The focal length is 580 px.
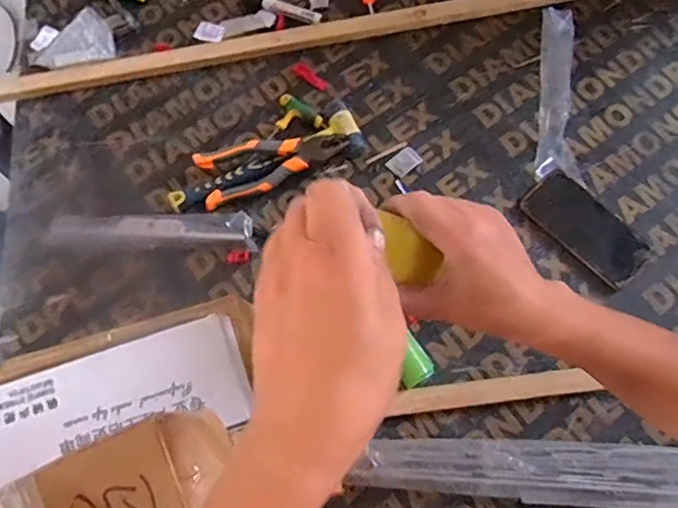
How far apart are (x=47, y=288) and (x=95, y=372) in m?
0.327

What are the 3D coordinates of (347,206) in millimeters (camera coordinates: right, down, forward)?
(4, -22, 269)

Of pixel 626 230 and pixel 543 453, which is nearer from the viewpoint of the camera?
pixel 543 453

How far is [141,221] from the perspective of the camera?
0.750m

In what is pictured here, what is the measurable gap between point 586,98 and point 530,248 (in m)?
0.239

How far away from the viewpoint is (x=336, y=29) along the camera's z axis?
32.33 inches

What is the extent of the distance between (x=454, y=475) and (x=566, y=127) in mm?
461

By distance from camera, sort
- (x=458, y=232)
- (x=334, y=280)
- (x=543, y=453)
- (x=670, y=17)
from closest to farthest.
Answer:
(x=334, y=280) → (x=458, y=232) → (x=543, y=453) → (x=670, y=17)

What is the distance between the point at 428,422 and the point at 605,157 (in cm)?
41.4

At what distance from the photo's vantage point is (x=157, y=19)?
87.6 centimetres

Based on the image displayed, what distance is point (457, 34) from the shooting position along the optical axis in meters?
0.817

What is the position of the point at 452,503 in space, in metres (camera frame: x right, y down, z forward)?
(0.124, 0.272, 0.623)

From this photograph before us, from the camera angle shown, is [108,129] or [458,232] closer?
[458,232]

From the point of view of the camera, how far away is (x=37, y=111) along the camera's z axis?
83.4cm

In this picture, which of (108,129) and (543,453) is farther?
(108,129)

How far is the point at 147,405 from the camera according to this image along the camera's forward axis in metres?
0.470

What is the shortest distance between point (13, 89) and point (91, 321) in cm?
35.3

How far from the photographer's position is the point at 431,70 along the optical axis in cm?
80.5

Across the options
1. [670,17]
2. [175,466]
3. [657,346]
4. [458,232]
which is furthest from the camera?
[670,17]

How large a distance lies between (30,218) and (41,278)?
88 mm

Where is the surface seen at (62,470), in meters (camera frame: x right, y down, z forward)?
(-0.155, 0.122, 0.336)

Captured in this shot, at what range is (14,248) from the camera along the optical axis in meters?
0.773

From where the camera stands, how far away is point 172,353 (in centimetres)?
47.1
